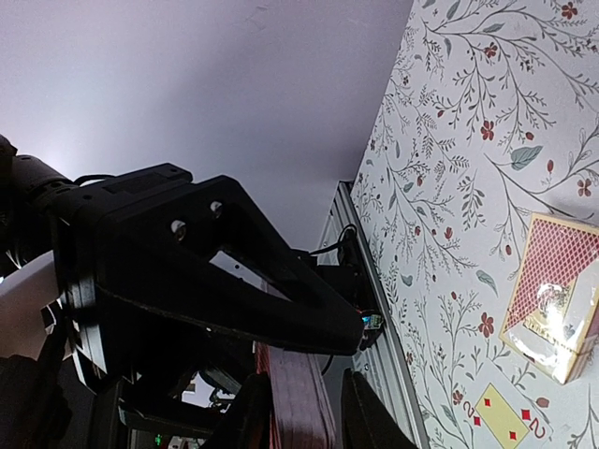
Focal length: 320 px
Operator: which is deeper the surface at (483,177) or the surface at (200,98)
A: the surface at (483,177) B: the surface at (200,98)
Robot: B
Operator: What's the camera's distance to the surface at (394,84)?
A: 78.0 centimetres B: 40.9 centimetres C: 149.0 centimetres
Robot: B
Operator: Okay, how far behind the surface at (525,344) does the surface at (419,374) sit?
A: 29.4 centimetres B: 61.5 centimetres C: 14.1 centimetres
Robot: C
